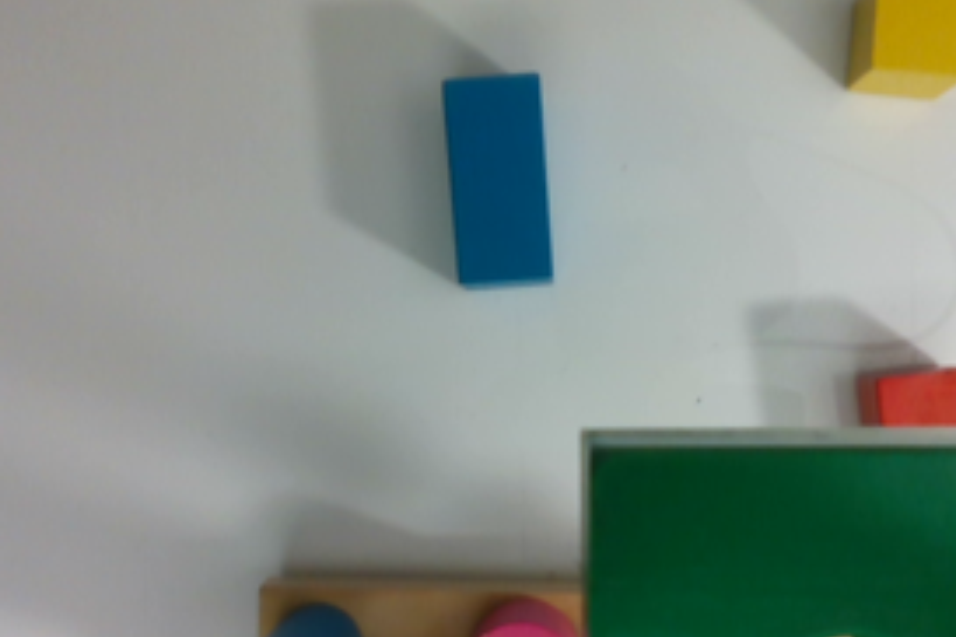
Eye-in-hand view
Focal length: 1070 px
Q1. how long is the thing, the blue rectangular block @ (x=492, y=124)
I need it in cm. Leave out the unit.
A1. 6.0

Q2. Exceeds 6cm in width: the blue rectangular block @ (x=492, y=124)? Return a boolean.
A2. false

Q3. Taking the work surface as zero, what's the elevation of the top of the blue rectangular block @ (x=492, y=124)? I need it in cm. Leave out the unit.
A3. 2.8

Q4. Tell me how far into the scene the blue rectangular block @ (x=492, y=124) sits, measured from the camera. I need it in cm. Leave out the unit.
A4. 31.8

